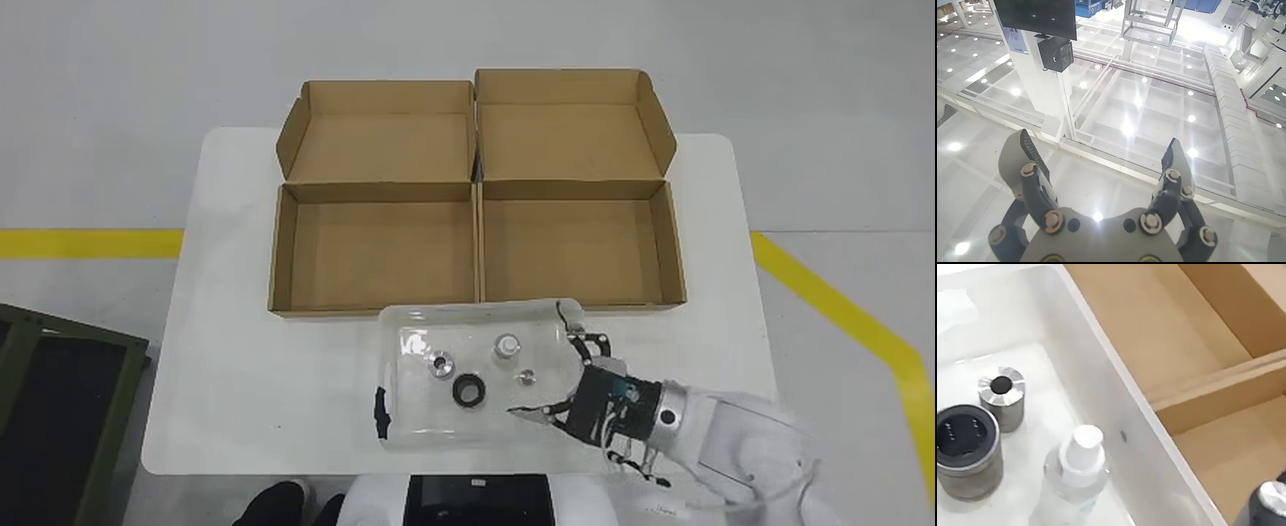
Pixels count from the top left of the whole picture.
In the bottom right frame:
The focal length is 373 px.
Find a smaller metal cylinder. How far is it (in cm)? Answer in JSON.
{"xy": [1001, 399], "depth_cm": 29.3}
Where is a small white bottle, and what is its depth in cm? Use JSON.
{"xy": [1071, 483], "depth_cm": 21.0}
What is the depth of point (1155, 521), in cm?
27.8
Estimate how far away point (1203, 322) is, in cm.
43.7
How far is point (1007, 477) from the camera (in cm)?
31.1
